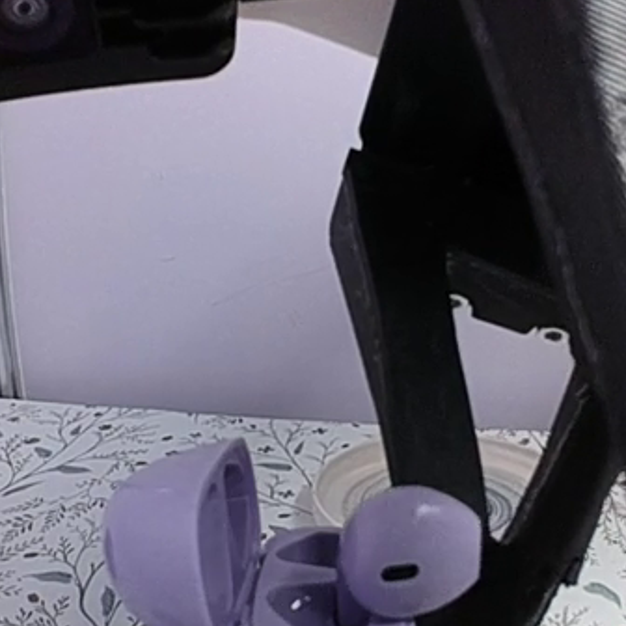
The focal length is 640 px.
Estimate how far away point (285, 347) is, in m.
0.648
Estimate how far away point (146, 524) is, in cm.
6.8
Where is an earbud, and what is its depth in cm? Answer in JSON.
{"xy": [412, 539], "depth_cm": 6.2}
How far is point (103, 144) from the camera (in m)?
0.632
